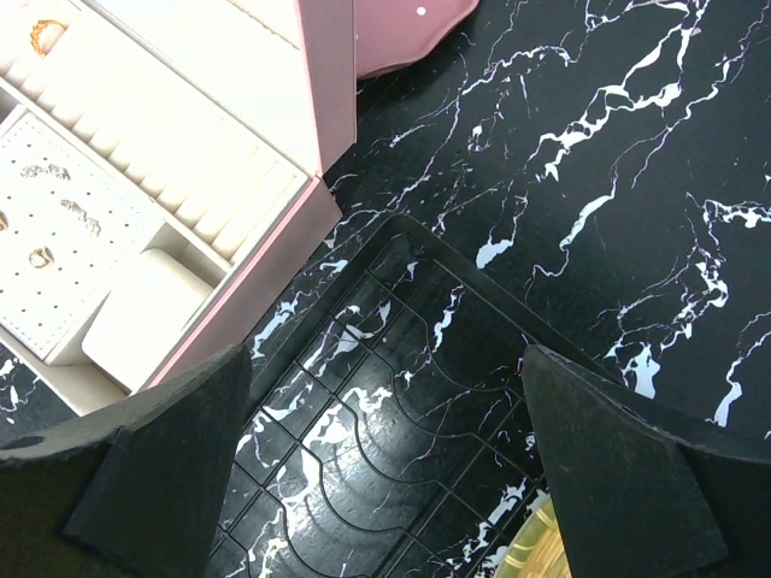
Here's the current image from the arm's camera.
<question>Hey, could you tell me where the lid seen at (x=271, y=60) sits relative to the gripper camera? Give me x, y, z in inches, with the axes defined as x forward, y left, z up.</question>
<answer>[8.2, 2.1, 4.1]</answer>
